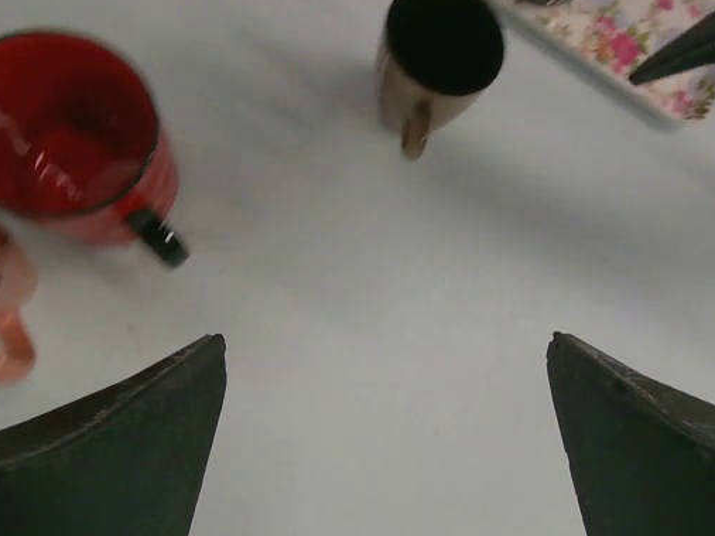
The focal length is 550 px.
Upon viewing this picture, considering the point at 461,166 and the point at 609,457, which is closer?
the point at 609,457

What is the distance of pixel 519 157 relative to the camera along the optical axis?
38.0 cm

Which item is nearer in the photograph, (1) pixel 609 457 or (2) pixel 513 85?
(1) pixel 609 457

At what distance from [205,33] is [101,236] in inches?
6.06

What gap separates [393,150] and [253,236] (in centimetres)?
10.8

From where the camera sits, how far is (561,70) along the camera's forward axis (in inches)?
15.59

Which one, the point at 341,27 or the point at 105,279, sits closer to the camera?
the point at 105,279

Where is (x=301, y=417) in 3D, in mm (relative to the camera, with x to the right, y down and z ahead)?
(-33, 90, 332)

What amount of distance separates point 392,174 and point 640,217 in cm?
18.6

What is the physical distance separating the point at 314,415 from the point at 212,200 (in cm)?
14.4

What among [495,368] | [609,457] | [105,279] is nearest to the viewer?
[609,457]

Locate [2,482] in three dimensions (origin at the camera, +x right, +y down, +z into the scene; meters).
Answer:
(-0.042, 0.025, 0.067)

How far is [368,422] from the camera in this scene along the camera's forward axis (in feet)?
1.106

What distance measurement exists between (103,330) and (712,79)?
45.8 centimetres

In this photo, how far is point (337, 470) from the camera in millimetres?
330

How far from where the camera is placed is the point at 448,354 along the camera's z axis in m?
0.351

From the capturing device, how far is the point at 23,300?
0.303 m

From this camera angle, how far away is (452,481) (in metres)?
0.339

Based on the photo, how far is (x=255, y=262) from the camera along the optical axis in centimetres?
34.2

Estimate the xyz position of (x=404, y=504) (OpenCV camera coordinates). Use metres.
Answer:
(0.029, 0.145, 0.333)

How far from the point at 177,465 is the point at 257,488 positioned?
22.4 centimetres

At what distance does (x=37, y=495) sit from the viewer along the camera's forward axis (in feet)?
0.240

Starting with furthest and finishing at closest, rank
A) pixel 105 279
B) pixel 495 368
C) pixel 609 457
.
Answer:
pixel 495 368 > pixel 105 279 > pixel 609 457
